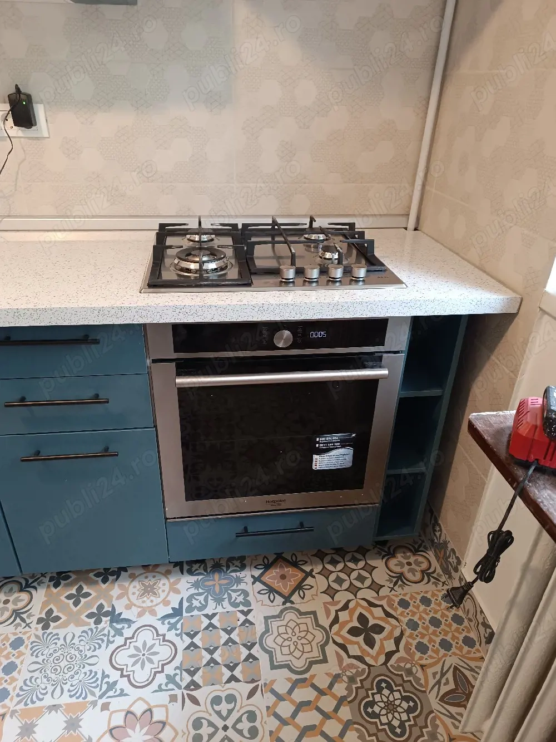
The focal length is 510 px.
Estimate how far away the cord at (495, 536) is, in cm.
82.9
